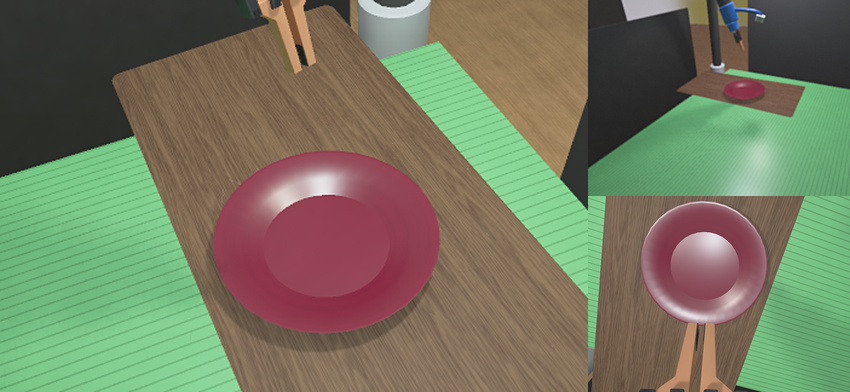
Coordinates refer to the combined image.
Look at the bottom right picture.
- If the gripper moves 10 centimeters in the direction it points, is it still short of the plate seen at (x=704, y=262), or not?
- Yes.
